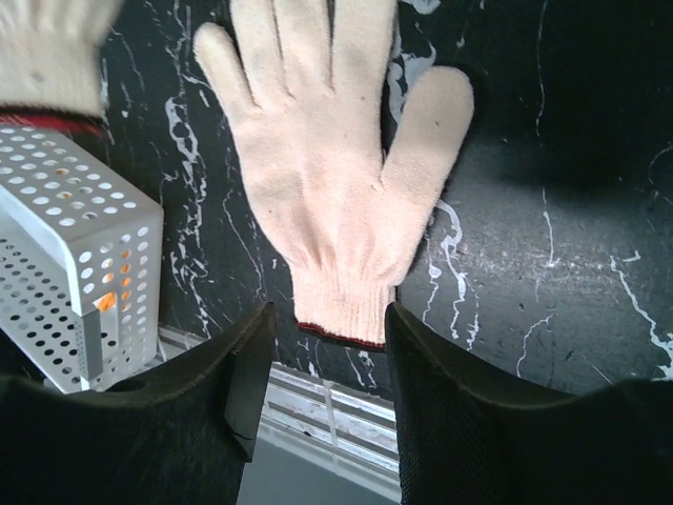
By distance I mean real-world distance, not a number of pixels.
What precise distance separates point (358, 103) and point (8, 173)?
0.264 meters

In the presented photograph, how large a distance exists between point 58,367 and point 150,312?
11.4 centimetres

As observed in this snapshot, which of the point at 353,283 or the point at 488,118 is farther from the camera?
the point at 353,283

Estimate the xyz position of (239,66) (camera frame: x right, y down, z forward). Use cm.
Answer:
(-5.5, -10.7, 23.0)

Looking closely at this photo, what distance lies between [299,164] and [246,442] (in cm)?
15.8

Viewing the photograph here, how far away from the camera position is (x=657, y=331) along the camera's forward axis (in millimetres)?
172

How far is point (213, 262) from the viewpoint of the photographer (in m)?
0.320

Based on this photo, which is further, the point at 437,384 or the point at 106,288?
the point at 106,288

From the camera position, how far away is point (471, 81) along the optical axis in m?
0.172

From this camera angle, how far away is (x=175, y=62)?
0.260 meters

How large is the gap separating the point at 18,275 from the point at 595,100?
1.859 ft

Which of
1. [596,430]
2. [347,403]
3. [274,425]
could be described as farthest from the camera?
[274,425]

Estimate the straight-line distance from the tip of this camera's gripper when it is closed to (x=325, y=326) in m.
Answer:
0.117

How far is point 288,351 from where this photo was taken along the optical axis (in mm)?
313

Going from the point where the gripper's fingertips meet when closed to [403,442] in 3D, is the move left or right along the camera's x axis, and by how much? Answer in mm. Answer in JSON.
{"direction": "right", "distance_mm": 21}

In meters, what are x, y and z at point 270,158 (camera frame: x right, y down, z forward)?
(-0.038, -0.056, 0.235)

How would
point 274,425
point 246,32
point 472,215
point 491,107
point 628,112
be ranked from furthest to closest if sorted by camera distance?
1. point 274,425
2. point 246,32
3. point 472,215
4. point 491,107
5. point 628,112

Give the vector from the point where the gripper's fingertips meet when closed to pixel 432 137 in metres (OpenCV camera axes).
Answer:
(0.045, -0.073, 0.036)

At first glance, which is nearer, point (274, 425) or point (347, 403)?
point (347, 403)

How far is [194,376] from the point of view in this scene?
79mm

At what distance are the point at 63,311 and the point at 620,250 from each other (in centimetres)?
50.4

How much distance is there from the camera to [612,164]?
15.7cm

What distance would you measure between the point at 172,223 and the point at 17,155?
0.126 meters

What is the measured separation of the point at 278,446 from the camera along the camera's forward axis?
37.2 cm

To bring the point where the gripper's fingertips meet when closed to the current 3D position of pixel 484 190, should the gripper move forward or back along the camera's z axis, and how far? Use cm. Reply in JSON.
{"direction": "forward", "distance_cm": 3.9}

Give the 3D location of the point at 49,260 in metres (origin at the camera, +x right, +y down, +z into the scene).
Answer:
(-0.340, 0.004, 0.483)

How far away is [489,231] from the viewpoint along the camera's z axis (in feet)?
0.636
